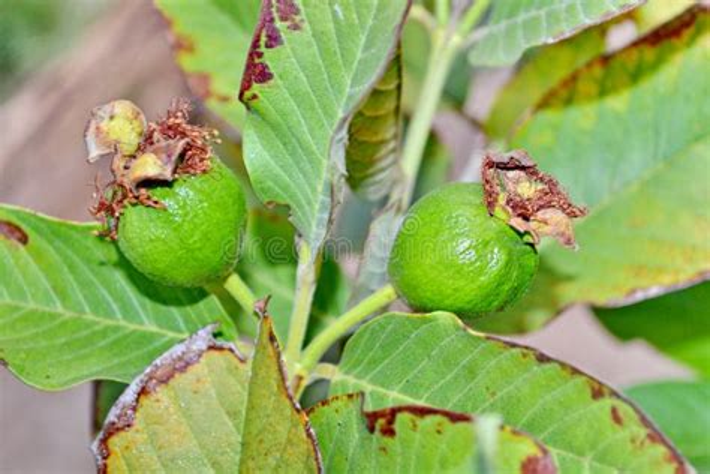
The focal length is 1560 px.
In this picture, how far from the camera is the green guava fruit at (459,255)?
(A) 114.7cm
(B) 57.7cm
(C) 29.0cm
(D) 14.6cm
(C) 29.0cm
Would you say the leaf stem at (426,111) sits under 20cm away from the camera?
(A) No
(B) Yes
(A) No
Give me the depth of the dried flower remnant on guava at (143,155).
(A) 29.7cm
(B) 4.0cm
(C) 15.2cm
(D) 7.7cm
(A) 29.7cm
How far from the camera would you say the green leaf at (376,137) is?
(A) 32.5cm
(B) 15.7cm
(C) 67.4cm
(A) 32.5cm
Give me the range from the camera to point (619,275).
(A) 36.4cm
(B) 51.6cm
(A) 36.4cm
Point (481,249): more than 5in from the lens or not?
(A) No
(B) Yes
(B) Yes
